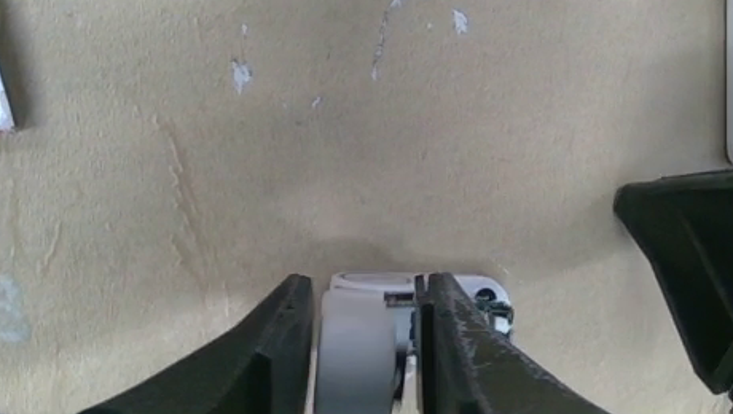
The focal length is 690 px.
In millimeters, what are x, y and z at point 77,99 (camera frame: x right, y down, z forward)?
(-71, -27, 173)

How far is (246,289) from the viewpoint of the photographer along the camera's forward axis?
0.199 meters

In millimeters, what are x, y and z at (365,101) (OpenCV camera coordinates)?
(0, -32, 203)

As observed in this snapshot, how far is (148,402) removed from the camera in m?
0.081

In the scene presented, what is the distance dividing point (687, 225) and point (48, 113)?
0.181 meters

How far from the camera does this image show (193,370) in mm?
93

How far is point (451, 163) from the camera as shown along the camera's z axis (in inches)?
8.60

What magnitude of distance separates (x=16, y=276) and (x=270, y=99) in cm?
7.8

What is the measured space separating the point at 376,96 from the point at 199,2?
0.186 ft

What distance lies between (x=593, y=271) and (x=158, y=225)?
0.155m

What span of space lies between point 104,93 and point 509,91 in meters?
0.123

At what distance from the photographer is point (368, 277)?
209 millimetres

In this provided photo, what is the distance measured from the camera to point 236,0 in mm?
184

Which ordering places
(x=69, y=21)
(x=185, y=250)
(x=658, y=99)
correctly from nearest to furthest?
(x=69, y=21)
(x=185, y=250)
(x=658, y=99)

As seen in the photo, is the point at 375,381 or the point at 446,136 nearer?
the point at 375,381

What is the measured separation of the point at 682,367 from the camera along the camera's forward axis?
27.9 centimetres

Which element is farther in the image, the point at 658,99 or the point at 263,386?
the point at 658,99

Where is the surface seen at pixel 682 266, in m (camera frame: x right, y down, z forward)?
(0.099, 0.019, 0.210)

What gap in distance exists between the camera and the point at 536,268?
0.785 feet

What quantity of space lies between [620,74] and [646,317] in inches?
3.81

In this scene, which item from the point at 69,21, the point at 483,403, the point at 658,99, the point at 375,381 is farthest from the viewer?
the point at 658,99

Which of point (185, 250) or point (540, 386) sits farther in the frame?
point (185, 250)

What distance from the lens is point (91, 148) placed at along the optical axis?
177 millimetres
